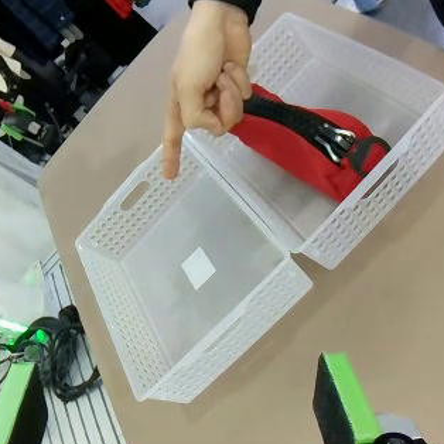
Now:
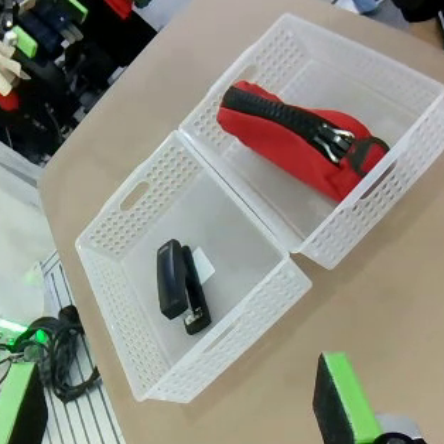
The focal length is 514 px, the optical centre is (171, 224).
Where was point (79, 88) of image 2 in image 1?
[80, 87]
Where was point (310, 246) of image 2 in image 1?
[311, 246]
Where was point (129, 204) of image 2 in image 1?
[129, 203]
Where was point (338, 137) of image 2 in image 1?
[339, 137]
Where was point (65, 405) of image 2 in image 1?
[65, 404]
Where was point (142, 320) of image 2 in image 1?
[142, 319]
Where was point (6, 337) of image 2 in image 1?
[6, 337]
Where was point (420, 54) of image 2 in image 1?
[422, 54]
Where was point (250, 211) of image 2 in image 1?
[251, 211]
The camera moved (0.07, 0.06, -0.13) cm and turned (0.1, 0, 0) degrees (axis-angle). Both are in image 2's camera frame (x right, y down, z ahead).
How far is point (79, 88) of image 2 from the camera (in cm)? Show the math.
Same point in image 1: (80, 87)
Lens distortion: too large to triangulate
Depth ≈ 318.5 cm
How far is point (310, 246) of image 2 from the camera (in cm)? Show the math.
Same point in image 1: (311, 246)
Lens distortion: small
With the camera's turn undone = (311, 246) rotated by (-0.1, 0, 0) degrees = (311, 247)
Shift in x = 311 - 310 = 1 px, too small to triangulate
Depth ≈ 45.5 cm
